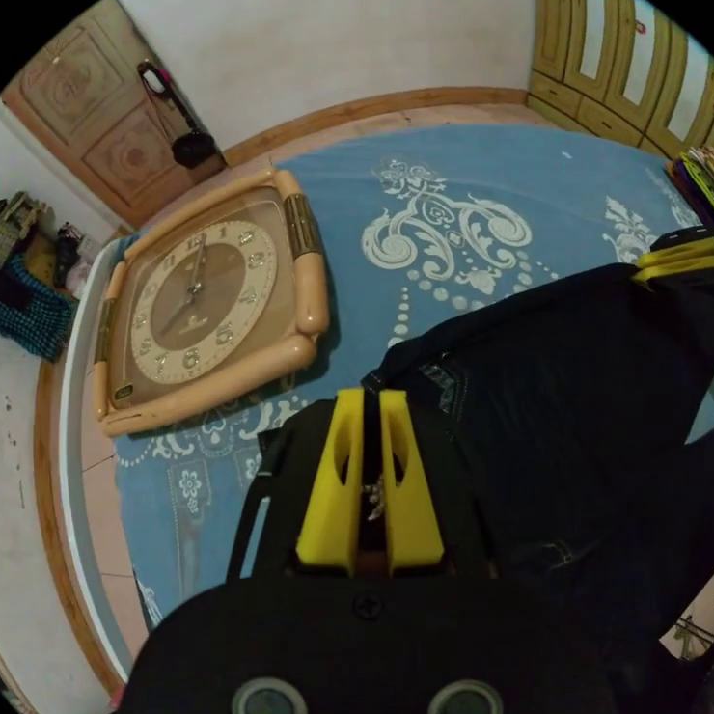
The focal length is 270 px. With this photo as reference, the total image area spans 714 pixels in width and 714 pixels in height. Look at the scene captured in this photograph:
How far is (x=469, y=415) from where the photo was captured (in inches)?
11.79

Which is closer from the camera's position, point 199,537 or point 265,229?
point 199,537

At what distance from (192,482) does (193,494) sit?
1.8 centimetres

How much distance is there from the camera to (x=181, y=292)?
434 mm

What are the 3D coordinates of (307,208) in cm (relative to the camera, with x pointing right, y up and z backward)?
(-7.7, 23.3, -39.6)

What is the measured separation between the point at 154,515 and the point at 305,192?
66.8cm

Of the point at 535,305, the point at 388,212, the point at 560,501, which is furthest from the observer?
the point at 388,212

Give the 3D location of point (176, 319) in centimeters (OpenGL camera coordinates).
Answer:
(-31.0, 7.4, -41.3)

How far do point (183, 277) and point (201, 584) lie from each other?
0.525 m

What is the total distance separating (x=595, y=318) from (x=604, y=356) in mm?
59

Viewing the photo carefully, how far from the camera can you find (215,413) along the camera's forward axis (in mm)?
376

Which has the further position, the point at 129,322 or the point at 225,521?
the point at 129,322

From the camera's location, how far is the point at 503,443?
11.06 inches

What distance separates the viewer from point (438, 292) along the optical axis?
0.386 meters

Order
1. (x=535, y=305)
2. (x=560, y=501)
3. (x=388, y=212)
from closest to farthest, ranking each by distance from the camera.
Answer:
1. (x=560, y=501)
2. (x=535, y=305)
3. (x=388, y=212)

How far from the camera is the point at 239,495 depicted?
325mm

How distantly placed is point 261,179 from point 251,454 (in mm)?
490

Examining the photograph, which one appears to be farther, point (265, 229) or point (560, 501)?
point (265, 229)

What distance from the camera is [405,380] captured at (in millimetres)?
327

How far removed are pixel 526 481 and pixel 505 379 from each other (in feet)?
0.416

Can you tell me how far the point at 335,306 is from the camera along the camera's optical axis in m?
0.405

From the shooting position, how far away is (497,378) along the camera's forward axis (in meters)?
0.306

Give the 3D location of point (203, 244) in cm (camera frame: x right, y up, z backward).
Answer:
(-29.6, 22.8, -46.7)
